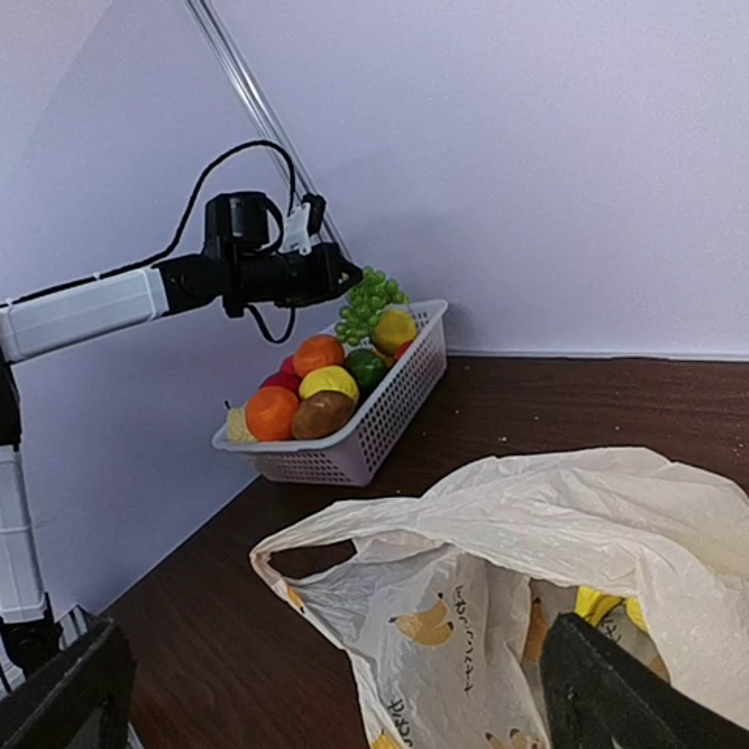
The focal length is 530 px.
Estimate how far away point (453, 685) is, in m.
0.29
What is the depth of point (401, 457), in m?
0.68
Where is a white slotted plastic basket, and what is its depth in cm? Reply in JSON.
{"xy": [351, 453], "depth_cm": 62.4}
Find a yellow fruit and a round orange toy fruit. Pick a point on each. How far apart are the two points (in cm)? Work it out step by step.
Yellow fruit: pixel (328, 378), depth ≈ 67.3 cm
Round orange toy fruit: pixel (272, 406), depth ≈ 66.9 cm
Offset across the image ≈ 8.0 cm
Depth offset = 67.3 - 66.9 = 0.4 cm
Straight-line distance = √(offset across the image² + depth offset²) = √(8.0² + 0.4²) = 8.0 cm
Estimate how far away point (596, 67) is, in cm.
45.6
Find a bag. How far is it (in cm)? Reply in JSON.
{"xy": [428, 609], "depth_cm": 30.8}
